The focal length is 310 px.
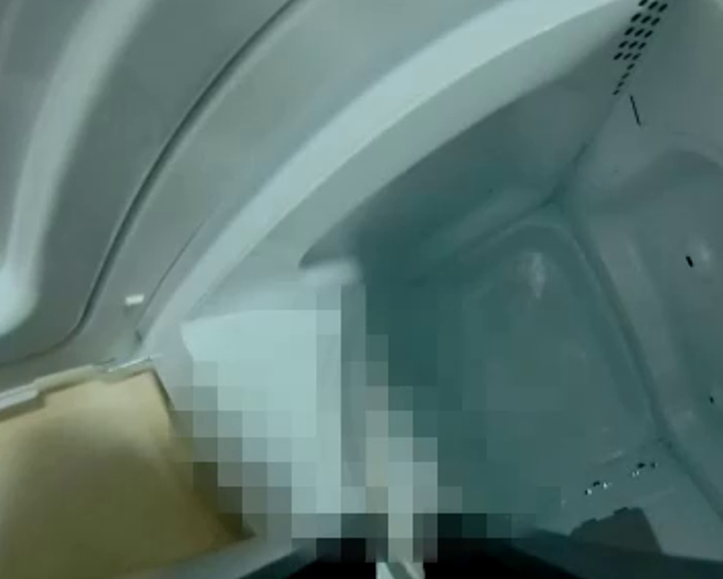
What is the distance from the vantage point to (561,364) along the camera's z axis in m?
0.273

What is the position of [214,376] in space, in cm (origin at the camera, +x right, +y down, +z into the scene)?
(-6.1, 3.4, 11.9)

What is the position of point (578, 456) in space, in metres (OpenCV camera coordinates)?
(0.232, 0.172, 0.250)

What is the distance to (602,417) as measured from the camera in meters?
0.247

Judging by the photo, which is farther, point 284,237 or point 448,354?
point 448,354

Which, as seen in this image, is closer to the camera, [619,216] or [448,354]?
[619,216]

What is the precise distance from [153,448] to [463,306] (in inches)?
11.46

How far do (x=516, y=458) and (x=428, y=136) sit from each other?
316mm

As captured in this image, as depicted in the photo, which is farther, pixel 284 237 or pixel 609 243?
pixel 609 243

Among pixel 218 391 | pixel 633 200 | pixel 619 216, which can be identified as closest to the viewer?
pixel 218 391

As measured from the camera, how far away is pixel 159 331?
0.112m

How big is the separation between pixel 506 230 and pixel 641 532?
303mm

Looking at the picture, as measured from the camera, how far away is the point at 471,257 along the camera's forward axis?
312 mm

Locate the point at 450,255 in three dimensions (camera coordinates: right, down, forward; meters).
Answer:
(0.088, -0.036, 0.306)

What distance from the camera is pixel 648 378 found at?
0.215 meters

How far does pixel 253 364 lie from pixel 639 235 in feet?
0.826

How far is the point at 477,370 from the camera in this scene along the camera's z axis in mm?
301

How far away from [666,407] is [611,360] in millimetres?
73

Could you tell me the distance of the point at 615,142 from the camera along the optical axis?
0.124 meters

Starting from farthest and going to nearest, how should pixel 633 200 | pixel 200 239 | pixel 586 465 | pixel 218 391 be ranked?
pixel 586 465 > pixel 633 200 > pixel 218 391 > pixel 200 239

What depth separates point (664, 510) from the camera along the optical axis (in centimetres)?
13.7

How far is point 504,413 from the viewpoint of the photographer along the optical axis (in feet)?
0.936

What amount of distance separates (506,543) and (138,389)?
0.149 m
